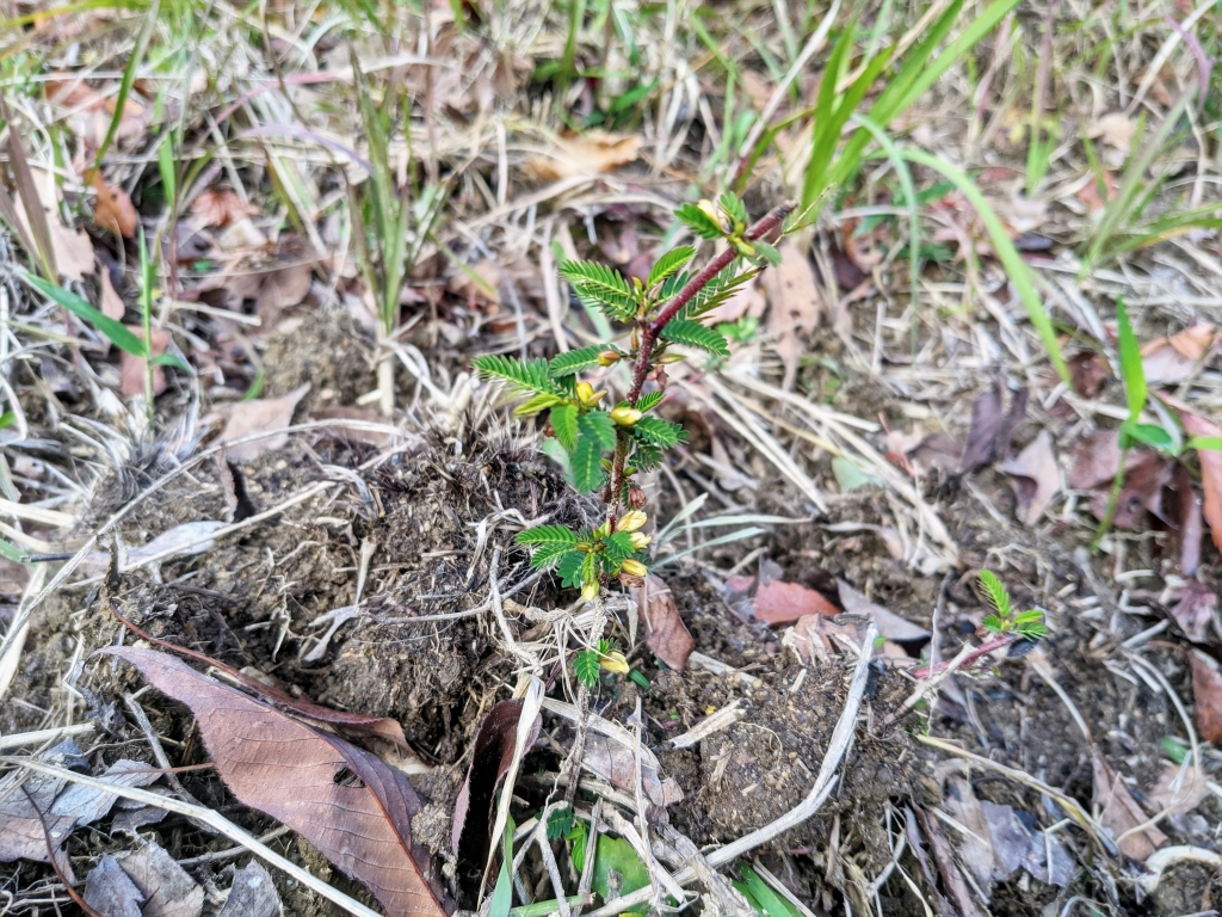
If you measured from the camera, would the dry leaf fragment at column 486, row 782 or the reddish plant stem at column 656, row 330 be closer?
the reddish plant stem
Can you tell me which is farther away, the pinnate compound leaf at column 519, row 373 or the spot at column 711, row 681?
the spot at column 711, row 681
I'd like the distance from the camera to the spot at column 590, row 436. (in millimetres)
around 174 millimetres
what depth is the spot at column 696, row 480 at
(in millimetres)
around 335 millimetres
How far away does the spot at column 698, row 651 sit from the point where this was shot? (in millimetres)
around 250 millimetres
